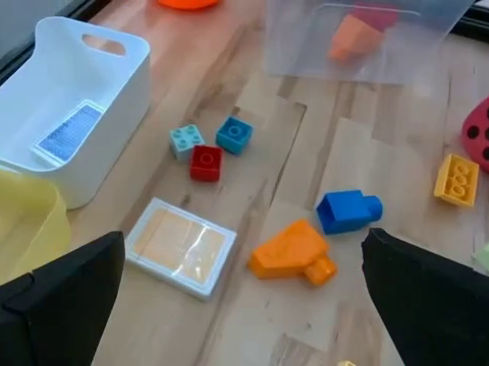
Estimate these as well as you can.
> How far do the fingertips need to slide left or right to match up with the white tray at pixel <103, 86> (cm)? Round it.
Roughly 15 cm to the left.
> How much does the wrist need to advance for the fingertips to be even with the white tray at pixel <103, 86> (cm)? Round it.
About 35 cm.
